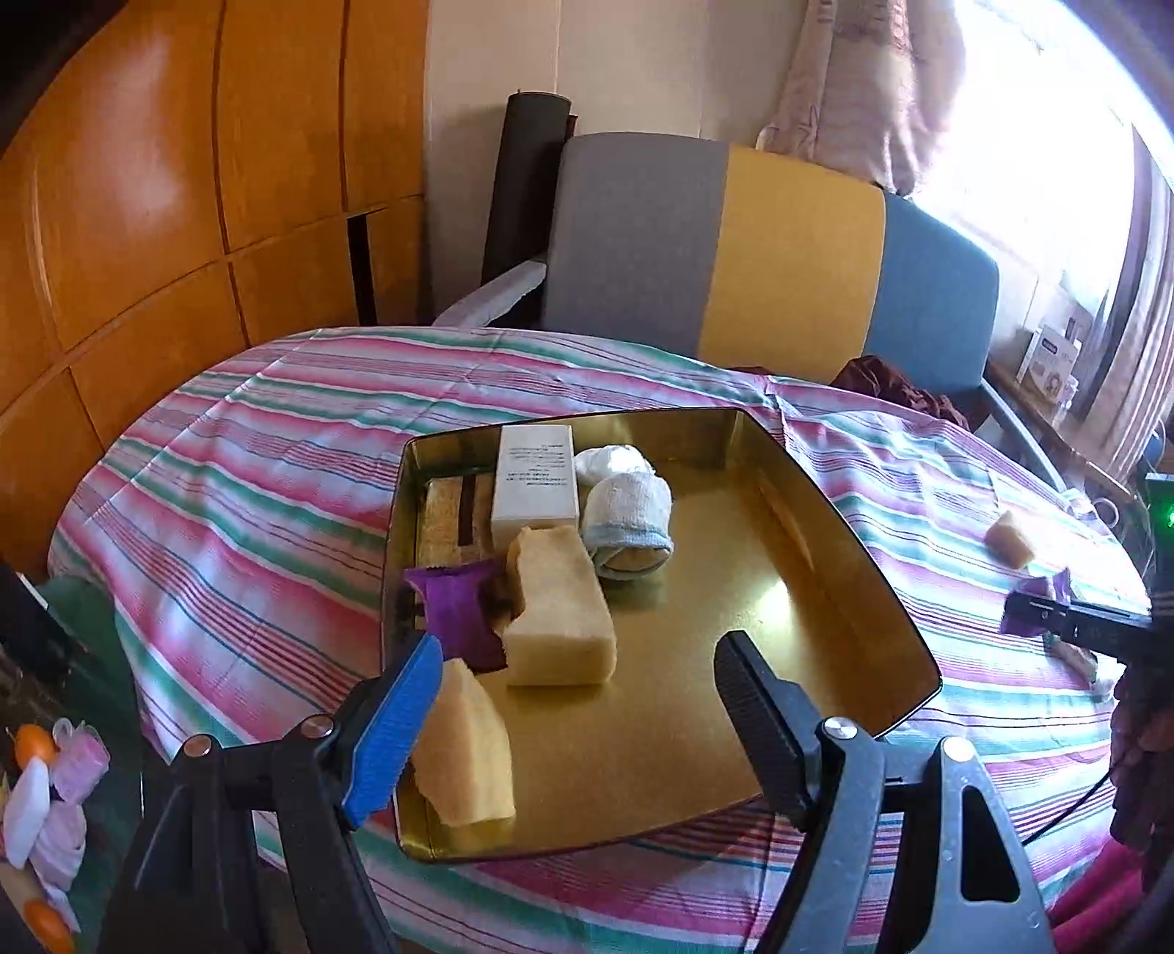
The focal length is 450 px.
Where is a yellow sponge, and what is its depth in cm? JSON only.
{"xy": [560, 641], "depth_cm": 20.3}
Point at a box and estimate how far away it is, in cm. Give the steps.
Pixel: (536, 492)
Endpoints: (494, 488), (576, 488)
Span in the image = 576 - 494 = 82 px
Real span ≈ 5.0 cm
Distance from the camera = focal length · real span / span in the image = 450 · 5.0 / 82 = 27.4 cm
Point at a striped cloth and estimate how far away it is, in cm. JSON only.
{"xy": [230, 525], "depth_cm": 30.0}
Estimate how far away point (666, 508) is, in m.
0.291
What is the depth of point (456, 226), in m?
1.158
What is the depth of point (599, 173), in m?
0.804
